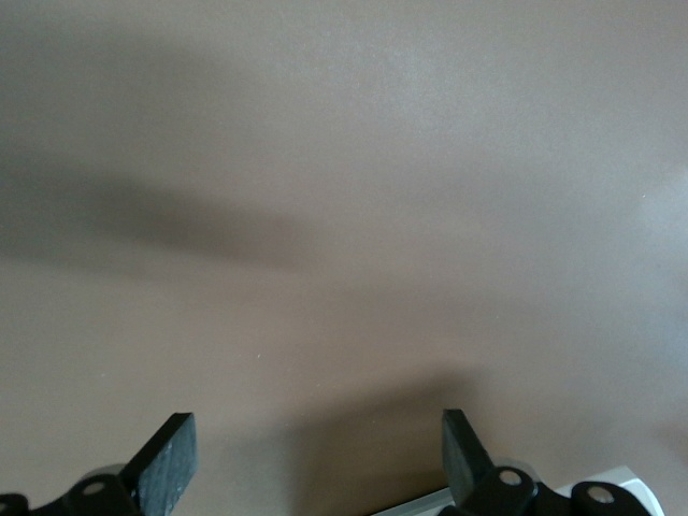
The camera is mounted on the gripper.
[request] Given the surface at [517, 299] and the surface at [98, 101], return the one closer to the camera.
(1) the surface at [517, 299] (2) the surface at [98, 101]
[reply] 2
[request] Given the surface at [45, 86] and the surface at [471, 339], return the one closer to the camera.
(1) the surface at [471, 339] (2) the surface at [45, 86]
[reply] 2
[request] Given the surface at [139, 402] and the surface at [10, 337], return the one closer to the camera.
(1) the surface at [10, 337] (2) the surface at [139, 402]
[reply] 1
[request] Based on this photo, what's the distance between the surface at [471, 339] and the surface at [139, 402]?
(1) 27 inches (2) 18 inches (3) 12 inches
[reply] 3
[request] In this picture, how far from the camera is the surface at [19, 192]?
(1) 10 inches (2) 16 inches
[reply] 1
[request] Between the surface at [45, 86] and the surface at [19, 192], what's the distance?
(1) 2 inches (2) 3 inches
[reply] 2
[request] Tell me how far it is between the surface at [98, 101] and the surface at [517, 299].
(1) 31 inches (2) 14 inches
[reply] 2
